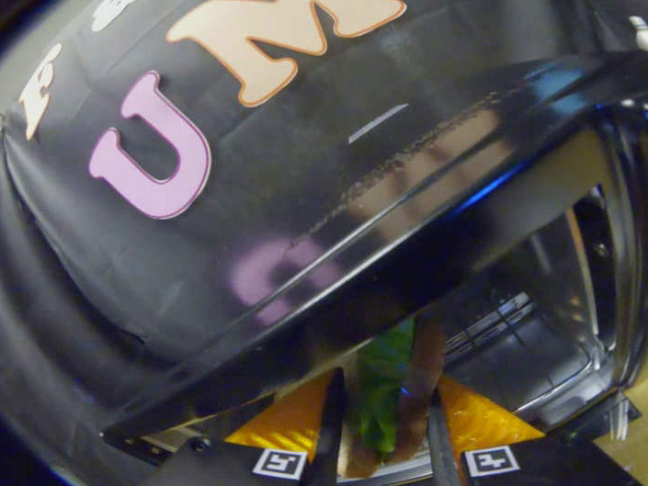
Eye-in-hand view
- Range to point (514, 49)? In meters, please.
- About 0.371 m
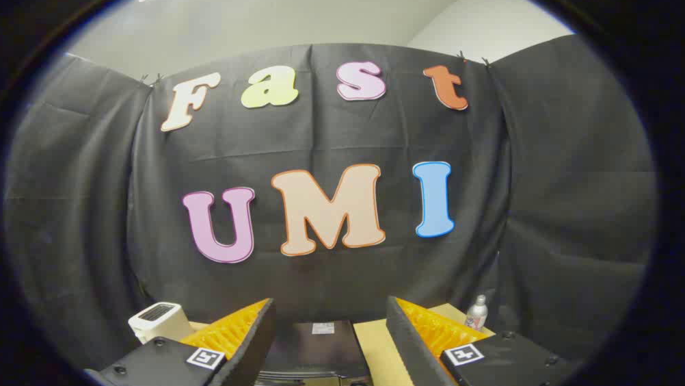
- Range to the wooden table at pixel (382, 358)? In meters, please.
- About 0.469 m
